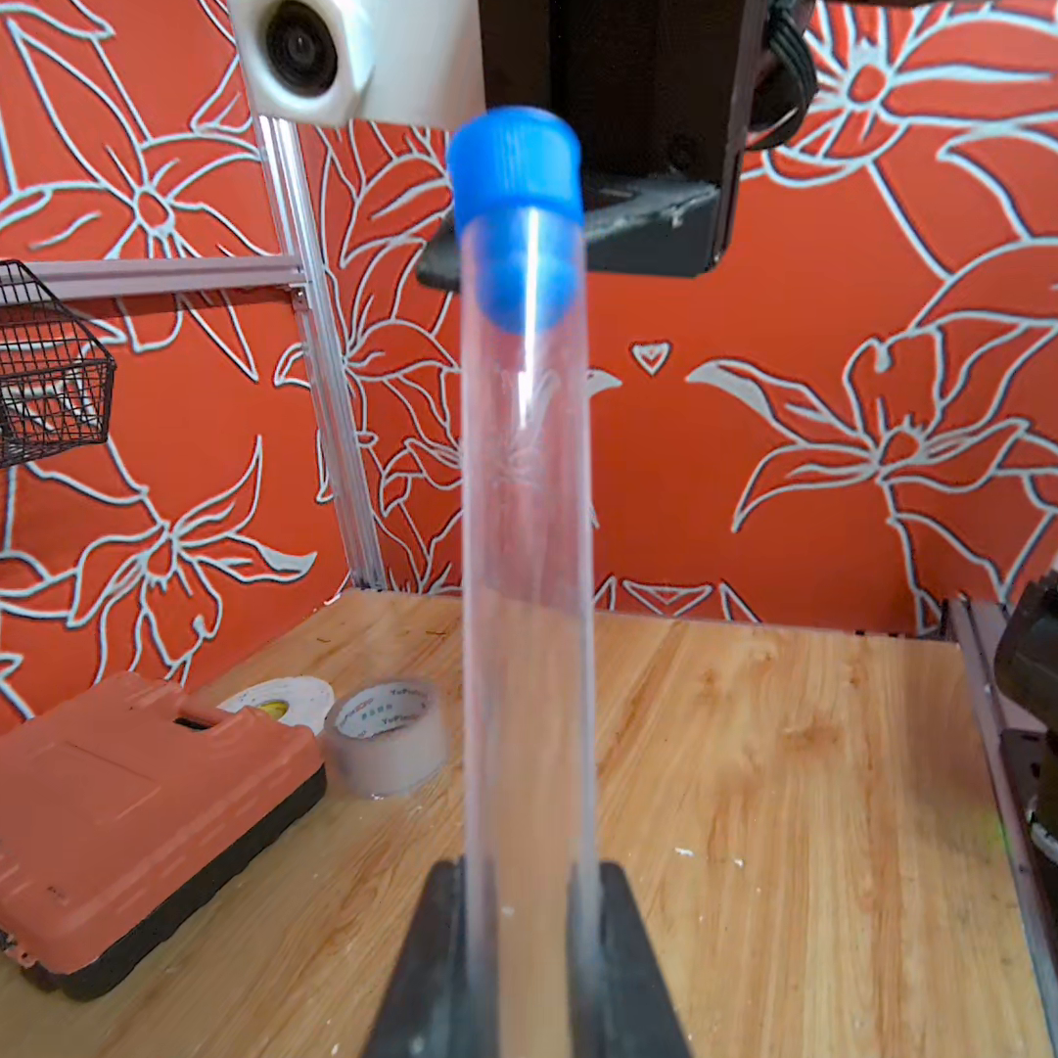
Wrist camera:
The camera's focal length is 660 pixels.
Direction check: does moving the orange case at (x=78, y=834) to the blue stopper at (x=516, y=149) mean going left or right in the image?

Right

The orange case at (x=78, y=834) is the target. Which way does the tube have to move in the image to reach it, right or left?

Left

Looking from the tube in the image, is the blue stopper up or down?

Up

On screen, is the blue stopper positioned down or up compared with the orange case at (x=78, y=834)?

Up

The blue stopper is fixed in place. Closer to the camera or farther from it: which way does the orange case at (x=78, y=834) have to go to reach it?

Closer

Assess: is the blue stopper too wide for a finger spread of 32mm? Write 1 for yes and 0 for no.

0

